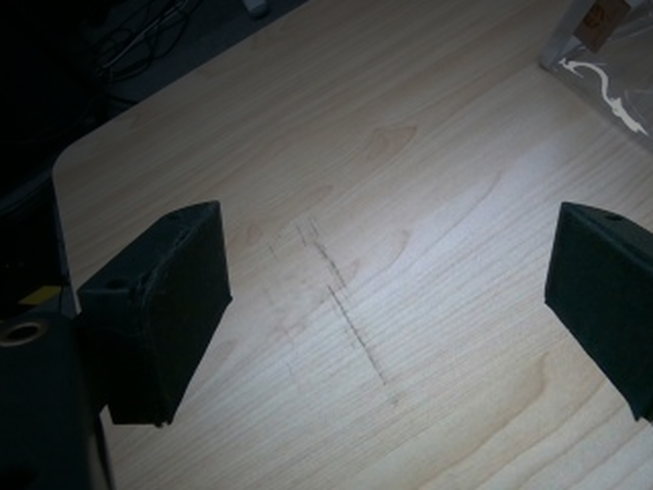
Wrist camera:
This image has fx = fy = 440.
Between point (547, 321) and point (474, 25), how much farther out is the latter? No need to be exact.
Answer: 105 mm.
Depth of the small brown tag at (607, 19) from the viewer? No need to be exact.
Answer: 225 mm.
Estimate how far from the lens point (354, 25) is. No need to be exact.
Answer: 353 mm.
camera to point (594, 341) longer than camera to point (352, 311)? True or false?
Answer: False.
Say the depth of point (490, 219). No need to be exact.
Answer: 241 mm.
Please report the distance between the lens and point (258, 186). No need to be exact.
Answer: 307 mm.
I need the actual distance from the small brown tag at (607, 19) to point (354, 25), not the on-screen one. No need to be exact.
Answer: 189 mm.
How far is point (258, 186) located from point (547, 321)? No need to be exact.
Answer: 199 mm.
